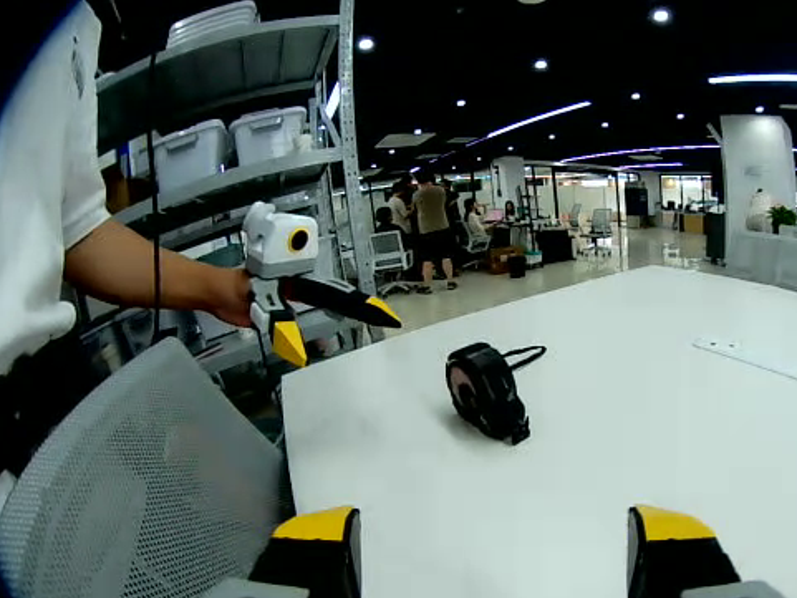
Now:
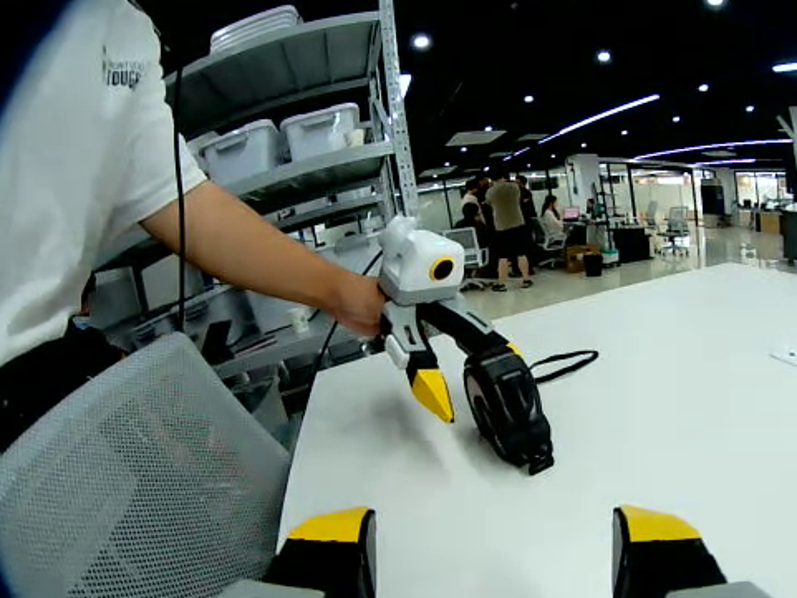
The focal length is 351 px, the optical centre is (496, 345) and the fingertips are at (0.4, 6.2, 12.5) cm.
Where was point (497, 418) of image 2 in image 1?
[482, 400]
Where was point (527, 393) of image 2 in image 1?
[507, 378]
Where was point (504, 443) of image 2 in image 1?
[489, 420]
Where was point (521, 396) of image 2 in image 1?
[503, 381]
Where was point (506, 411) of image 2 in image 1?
[491, 393]
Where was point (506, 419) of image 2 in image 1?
[490, 400]
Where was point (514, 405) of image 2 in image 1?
[497, 388]
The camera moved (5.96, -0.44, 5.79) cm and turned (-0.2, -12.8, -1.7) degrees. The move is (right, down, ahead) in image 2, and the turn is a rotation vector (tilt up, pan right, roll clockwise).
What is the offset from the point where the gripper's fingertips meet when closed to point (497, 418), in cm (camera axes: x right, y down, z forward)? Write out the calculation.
Same point in image 1: (482, 400)
Lens distortion: small
Without the rotation = (482, 400) rotated by (0.2, 12.8, 1.7) degrees = (559, 400)
Disparity in x = 559 - 497 = 62 px
Pixels from centre = 559 - 496 = 63 px
Depth = (focal length * move right - pixels from centre * move ahead) / disparity = (351 * 5.96 - 63 * 5.79) / 62 = (2091.96 - 364.77) / 62 = 1727.19 / 62 = 27.9 cm
Right of the camera = (x - centre x) * depth / focal length = (497 - 496) * 27.9 / 351 = 0.1 cm
Down from the camera = (y - centre y) * depth / focal length = (418 - 345) * 27.9 / 351 = 5.8 cm
From the fingertips = (right, down, depth) - fingertips = (0.1, 5.8, 27.9) - (0.4, 6.2, 12.5) = (-0.3, -0.4, 15.4) cm
Is that point where the fingertips would close? no
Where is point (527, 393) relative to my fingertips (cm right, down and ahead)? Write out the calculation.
Same point in image 1: (507, 378)
Lens distortion: small
Without the rotation = (507, 378) rotated by (0.2, 12.8, 1.7) degrees = (586, 379)
Disparity in x = 586 - 527 = 59 px
Pixels from centre = 586 - 496 = 90 px
Depth = (focal length * move right - pixels from centre * move ahead) / disparity = (351 * 5.96 - 90 * 5.79) / 59 = (2091.96 - 521.1) / 59 = 1570.86 / 59 = 26.6 cm
Right of the camera = (x - centre x) * depth / focal length = (527 - 496) * 26.6 / 351 = 2.3 cm
Down from the camera = (y - centre y) * depth / focal length = (393 - 345) * 26.6 / 351 = 3.6 cm
From the fingertips = (right, down, depth) - fingertips = (2.3, 3.6, 26.6) - (0.4, 6.2, 12.5) = (1.9, -2.6, 14.1) cm
Is that point where the fingertips would close? no
